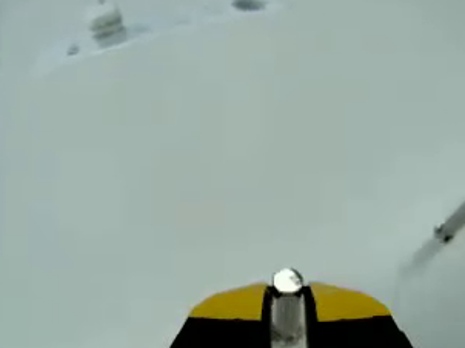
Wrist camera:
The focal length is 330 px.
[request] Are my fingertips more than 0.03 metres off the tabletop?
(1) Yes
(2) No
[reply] (1)
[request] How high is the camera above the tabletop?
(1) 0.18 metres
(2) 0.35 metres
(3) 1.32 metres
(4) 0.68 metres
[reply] (1)
